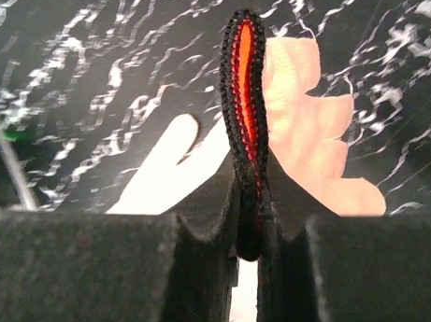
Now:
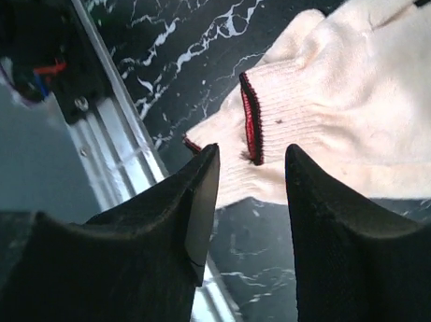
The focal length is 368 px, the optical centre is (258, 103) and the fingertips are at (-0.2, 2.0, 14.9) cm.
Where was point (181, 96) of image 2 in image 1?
[76, 202]
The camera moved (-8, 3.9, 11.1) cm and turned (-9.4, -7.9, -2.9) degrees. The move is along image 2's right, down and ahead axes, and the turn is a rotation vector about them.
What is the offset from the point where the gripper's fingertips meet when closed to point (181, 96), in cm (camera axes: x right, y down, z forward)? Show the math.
Same point in image 1: (76, 202)
Lens distortion: too large to triangulate
Depth: about 33.7 cm
Right of the camera = (x - centre x) * depth / focal length = (181 - 258) * 33.7 / 368 = -7.1 cm
Down from the camera = (y - centre y) * depth / focal length = (96 - 103) * 33.7 / 368 = -0.6 cm
Offset = (right, down, depth) - fingertips = (-7.1, -0.6, 33.7) - (-0.2, 2.0, 14.9) = (-6.9, -2.6, 18.8) cm
Between the fingers? no
